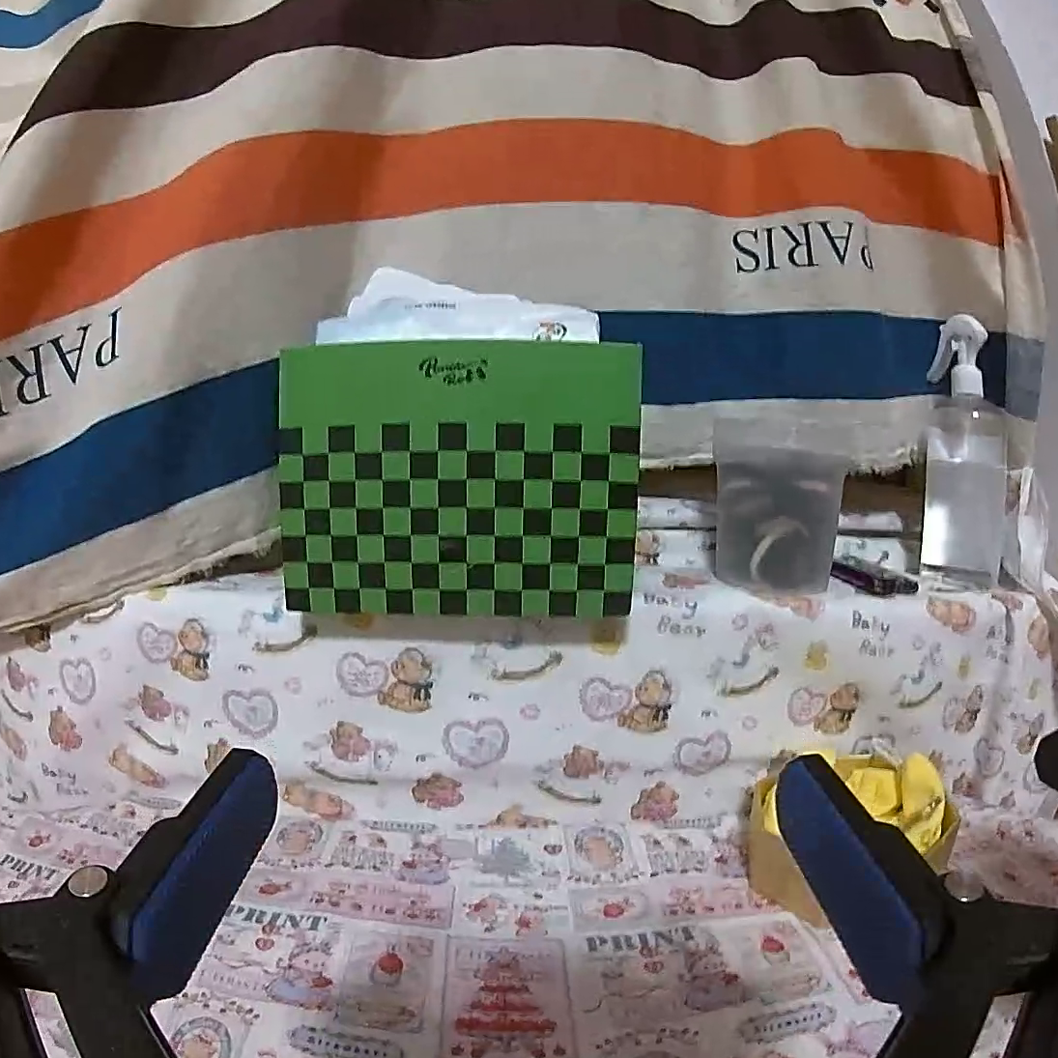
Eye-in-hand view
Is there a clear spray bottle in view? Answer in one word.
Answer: Yes
Does the green checkered box near (460,480) have a width larger than 12cm? Format: JSON
Answer: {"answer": true}
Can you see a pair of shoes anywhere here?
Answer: No, no shoes visible.
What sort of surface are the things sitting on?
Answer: They are on ledges covered with pale, patterned cloth printed with bears and hearts.
How far is the green checkered box near (460,480) from me, looking through this camera? Answer in centimetres. A rough figure will do. Format: JSON
Answer: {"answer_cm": 27}
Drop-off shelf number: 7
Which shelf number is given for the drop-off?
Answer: Shelf 7
